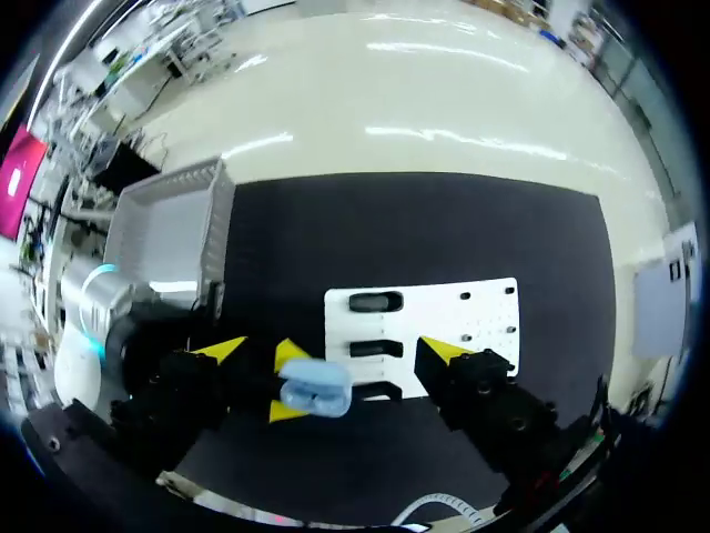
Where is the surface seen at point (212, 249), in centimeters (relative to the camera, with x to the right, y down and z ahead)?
(-19.7, -1.5, 31.9)

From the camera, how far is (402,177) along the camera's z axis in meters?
0.358

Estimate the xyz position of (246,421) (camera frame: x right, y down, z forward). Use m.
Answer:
(-0.156, 0.266, 0.294)

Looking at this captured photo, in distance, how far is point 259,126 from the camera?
145.0 centimetres

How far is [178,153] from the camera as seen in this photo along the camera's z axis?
60.08 inches

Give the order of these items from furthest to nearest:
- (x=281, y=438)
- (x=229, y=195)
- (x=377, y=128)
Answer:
(x=377, y=128) > (x=229, y=195) > (x=281, y=438)

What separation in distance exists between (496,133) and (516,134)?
0.202m

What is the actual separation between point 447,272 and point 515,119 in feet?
6.075

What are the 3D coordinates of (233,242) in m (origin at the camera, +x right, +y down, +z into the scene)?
(-0.183, -0.028, 0.367)

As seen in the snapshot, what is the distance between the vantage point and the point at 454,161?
3.872ft

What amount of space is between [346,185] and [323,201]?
4.5cm

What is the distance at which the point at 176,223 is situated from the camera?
40.0 cm

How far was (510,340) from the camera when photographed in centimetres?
27.3

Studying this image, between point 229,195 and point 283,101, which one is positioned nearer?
point 229,195

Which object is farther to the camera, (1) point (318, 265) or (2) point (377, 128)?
(2) point (377, 128)

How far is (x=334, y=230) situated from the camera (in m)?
0.350

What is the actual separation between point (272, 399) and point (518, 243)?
40.4 centimetres

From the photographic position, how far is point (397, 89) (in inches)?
54.49

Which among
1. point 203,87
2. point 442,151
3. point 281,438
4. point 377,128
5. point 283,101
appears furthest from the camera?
point 203,87

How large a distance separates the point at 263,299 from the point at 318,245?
0.383 feet

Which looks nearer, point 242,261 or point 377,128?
point 242,261

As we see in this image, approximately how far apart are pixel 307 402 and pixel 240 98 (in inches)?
90.17

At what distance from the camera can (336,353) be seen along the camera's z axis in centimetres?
30.2
